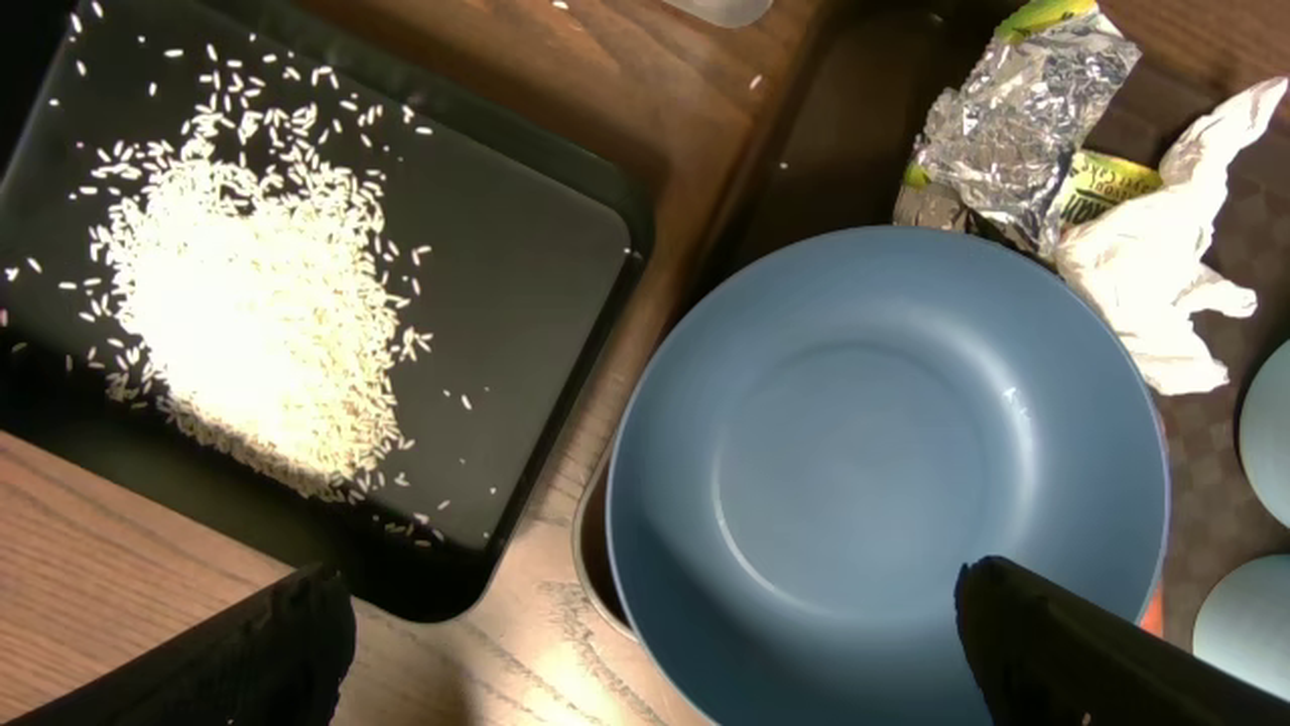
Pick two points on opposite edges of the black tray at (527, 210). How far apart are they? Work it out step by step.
Real size ~ 20.7 cm
Edge pixels: (153, 499), (372, 49)
Apparent size = sqrt((372 - 153)**2 + (499 - 49)**2) = 500 px
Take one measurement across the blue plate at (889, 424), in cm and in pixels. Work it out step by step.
Real size ~ 19.7 cm
Edge pixels: (611, 475), (1166, 475)
Apparent size = 1166 - 611 = 555 px
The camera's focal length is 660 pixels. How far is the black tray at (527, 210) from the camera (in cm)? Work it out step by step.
Depth = focal length * real size / apparent size = 660 * 20.7 / 500 = 27.3 cm
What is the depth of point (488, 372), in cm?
27.7
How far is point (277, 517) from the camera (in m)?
0.277
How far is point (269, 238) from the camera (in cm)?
27.2
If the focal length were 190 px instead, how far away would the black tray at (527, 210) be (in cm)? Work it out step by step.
Depth = focal length * real size / apparent size = 190 * 20.7 / 500 = 7.9 cm
